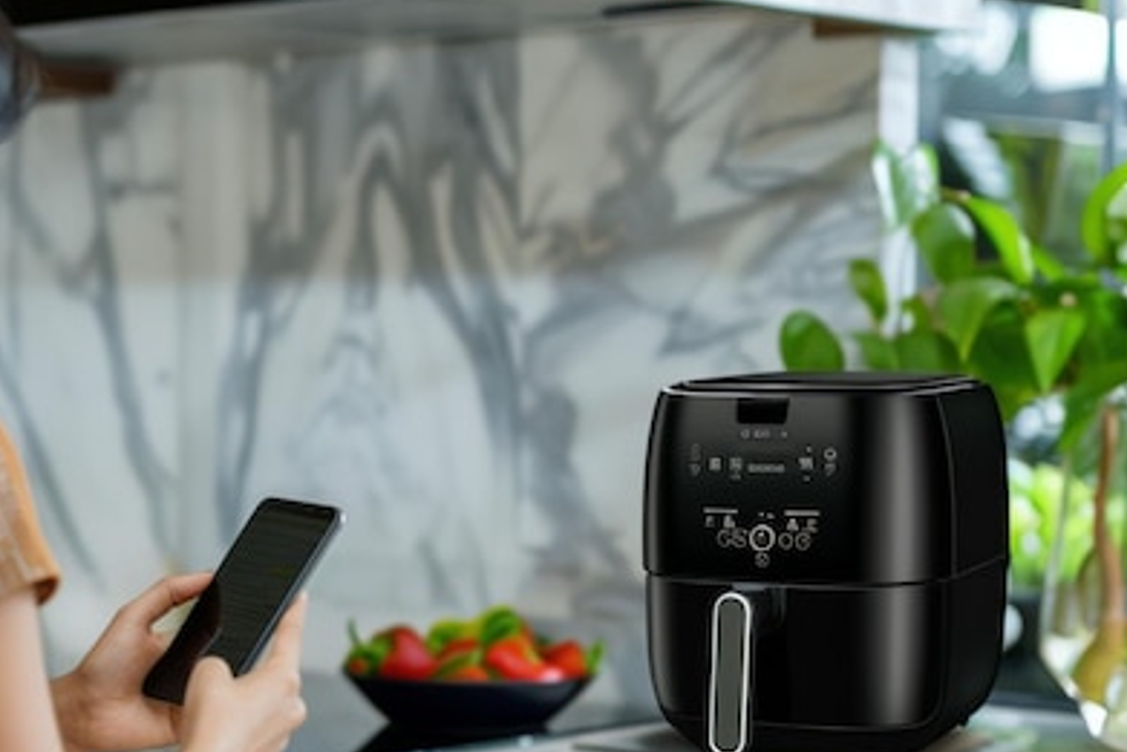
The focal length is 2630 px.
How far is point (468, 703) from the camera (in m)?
2.283
